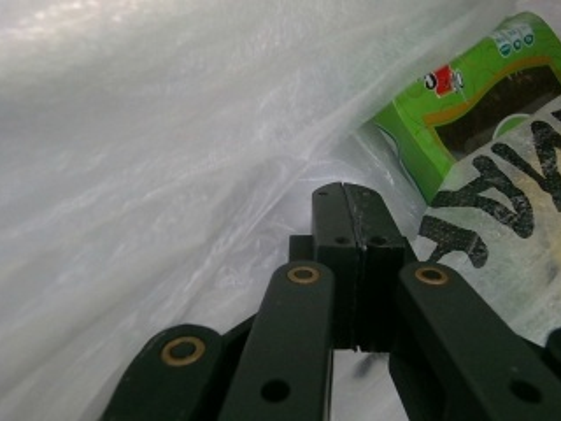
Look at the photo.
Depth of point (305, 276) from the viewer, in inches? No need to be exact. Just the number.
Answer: 3
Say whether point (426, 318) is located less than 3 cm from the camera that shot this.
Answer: no
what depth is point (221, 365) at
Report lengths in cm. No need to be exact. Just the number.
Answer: 6
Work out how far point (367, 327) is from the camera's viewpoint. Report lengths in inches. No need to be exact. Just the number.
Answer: 3
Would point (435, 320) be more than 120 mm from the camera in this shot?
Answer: no
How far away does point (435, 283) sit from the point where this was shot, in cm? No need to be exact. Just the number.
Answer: 7
